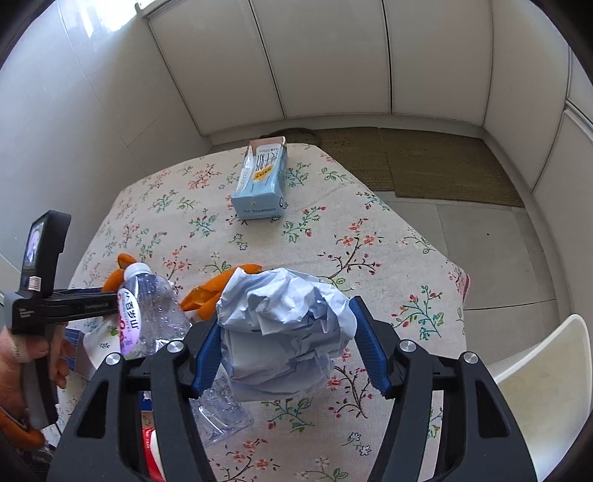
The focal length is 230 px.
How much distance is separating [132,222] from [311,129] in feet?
2.444

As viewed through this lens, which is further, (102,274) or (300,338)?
(102,274)

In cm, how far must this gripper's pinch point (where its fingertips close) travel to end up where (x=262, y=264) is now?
9.3

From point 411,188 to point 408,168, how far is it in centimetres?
9.0

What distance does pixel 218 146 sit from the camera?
3.115 ft

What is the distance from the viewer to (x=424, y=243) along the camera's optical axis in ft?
0.623

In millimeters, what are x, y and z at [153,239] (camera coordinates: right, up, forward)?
(-184, 8, 266)

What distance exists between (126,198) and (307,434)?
19.56 inches

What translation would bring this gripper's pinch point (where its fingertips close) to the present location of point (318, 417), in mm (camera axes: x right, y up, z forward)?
(18, -88, 1)

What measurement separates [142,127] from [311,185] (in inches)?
27.41

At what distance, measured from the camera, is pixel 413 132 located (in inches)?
27.86

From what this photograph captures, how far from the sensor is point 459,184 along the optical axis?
530 millimetres

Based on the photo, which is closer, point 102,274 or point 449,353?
point 449,353

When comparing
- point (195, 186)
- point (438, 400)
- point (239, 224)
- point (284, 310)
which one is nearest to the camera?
point (284, 310)

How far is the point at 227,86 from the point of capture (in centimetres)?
67.3

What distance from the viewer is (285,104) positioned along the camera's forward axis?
72.1 cm

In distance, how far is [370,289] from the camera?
0.179 meters

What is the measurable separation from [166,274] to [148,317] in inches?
3.73

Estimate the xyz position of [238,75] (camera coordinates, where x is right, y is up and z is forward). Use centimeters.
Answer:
(-18.9, 60.7, 63.4)

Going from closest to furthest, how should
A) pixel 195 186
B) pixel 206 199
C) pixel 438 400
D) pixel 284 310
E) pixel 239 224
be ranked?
pixel 284 310, pixel 438 400, pixel 239 224, pixel 206 199, pixel 195 186

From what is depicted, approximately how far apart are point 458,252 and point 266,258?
1.520 feet

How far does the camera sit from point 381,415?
12.0cm

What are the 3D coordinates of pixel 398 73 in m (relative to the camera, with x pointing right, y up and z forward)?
(0.348, 0.563, 0.527)

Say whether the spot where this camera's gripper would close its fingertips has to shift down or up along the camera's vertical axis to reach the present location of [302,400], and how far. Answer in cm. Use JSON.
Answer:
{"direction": "down", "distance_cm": 7.8}

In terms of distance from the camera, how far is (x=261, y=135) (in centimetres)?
87.9

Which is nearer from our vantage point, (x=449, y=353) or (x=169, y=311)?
(x=449, y=353)

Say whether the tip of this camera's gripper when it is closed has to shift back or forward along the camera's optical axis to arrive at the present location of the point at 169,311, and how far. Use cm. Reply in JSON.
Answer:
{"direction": "forward", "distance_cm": 4.3}
